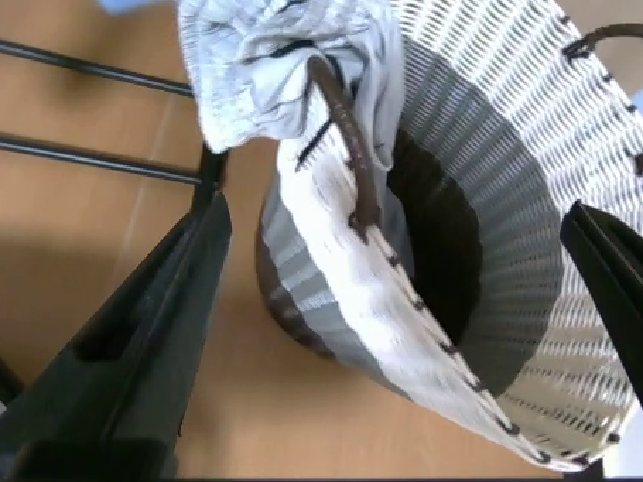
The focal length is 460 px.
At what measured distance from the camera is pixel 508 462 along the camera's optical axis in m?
0.753

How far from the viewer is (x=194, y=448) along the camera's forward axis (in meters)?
0.641

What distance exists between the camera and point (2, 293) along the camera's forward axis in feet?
2.056

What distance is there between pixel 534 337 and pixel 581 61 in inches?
12.38

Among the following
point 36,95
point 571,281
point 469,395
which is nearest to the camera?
point 469,395

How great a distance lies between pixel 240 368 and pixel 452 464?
0.384 metres

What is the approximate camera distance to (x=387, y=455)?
0.712 metres

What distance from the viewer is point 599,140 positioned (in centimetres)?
46.7

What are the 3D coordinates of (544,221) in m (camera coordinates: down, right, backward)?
(-0.025, 0.284, -0.551)

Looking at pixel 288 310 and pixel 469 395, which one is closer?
pixel 469 395

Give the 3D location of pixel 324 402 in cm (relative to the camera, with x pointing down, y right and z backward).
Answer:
(24.7, 0.7, -70.2)

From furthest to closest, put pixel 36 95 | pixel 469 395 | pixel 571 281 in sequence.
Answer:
pixel 36 95 → pixel 571 281 → pixel 469 395

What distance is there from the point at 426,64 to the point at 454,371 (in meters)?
0.453

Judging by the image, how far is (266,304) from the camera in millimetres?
707

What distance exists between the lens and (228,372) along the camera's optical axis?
0.677 m

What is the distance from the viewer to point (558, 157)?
0.524 metres

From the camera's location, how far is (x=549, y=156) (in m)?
0.537

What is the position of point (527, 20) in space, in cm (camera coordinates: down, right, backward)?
(-25.8, 24.1, -50.5)

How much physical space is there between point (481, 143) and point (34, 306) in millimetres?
638

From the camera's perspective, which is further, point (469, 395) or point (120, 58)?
point (120, 58)

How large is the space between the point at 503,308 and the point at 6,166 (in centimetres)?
70.5

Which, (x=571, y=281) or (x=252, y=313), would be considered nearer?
(x=571, y=281)

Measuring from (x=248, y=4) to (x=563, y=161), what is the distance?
0.407 m
